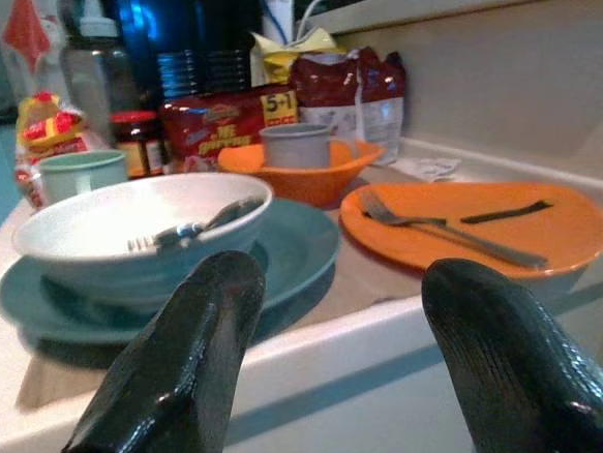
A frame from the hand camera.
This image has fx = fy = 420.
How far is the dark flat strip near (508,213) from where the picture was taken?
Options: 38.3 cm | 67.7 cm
38.3 cm
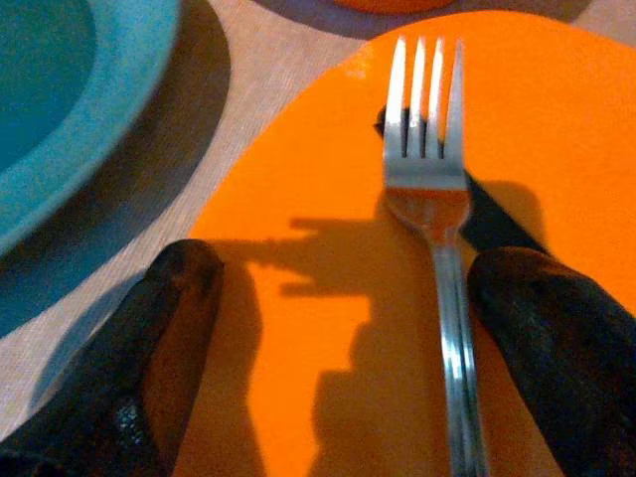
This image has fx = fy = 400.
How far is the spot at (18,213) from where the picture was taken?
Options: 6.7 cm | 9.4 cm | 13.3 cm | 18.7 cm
9.4 cm
